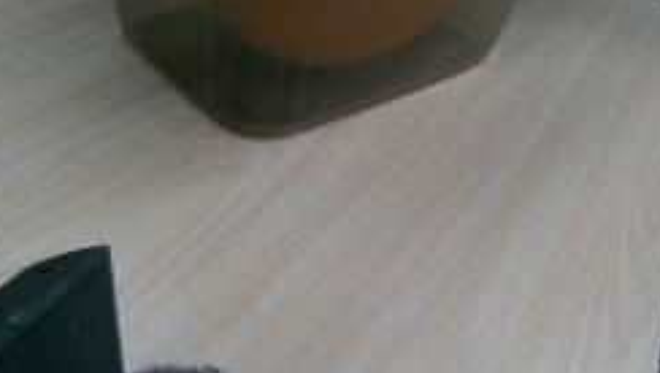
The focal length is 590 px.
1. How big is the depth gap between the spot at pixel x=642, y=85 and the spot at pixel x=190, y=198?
14.6cm
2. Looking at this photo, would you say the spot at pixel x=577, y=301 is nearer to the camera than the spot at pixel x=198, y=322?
No
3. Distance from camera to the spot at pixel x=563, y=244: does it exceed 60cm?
No
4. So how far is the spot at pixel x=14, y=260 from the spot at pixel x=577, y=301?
20.7cm
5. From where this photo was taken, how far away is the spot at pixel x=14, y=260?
19.7cm
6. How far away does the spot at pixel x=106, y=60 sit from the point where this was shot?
29.6cm
